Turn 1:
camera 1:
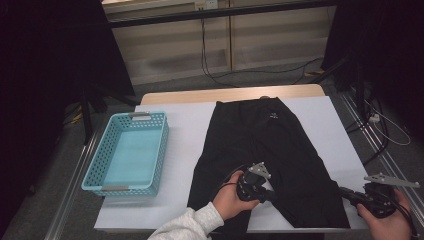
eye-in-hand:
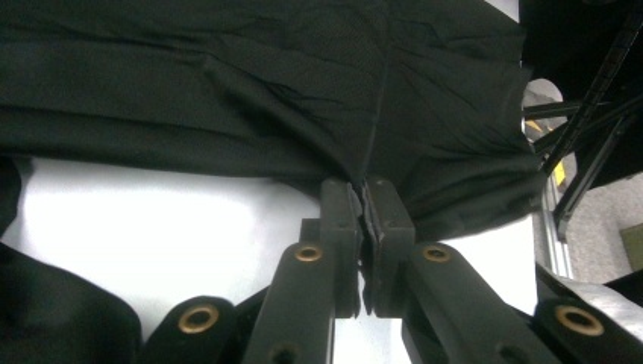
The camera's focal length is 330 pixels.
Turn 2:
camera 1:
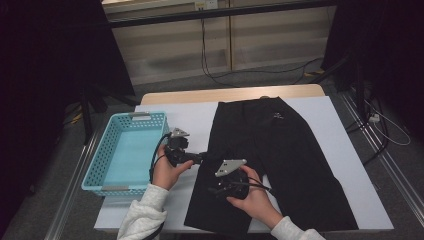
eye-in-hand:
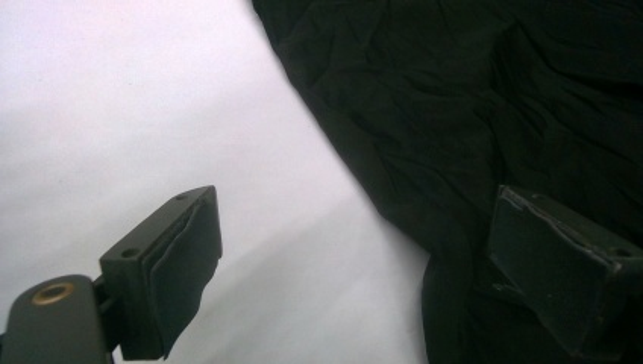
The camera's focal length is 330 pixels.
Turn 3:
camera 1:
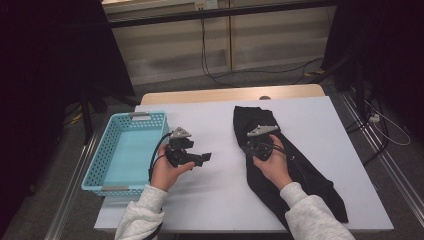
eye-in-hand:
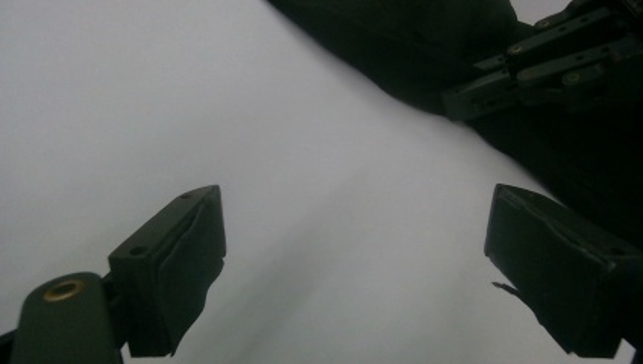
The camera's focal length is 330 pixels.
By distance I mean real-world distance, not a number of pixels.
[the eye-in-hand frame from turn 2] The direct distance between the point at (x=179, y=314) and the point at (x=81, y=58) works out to 0.161 meters.
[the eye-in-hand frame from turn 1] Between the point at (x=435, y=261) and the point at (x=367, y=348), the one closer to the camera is the point at (x=435, y=261).
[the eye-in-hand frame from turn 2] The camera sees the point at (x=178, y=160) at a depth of 0.147 meters.
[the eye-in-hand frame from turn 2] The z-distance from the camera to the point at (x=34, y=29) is 0.172 meters.
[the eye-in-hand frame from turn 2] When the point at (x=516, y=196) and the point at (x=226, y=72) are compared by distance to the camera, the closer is the point at (x=516, y=196).
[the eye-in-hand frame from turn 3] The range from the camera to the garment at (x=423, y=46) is 0.216 meters.
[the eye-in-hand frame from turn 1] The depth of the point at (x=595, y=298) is 0.265 meters.
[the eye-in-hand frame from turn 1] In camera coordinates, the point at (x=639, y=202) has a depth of 1.357 meters.
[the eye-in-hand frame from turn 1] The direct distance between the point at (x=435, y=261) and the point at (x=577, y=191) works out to 1.256 meters.
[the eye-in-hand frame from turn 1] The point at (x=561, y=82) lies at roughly 1.150 meters from the camera.
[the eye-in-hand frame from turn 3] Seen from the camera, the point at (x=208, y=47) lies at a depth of 0.219 meters.
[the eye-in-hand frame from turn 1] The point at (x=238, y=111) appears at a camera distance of 0.120 meters.
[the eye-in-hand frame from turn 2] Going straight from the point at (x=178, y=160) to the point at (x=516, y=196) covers 0.131 meters.
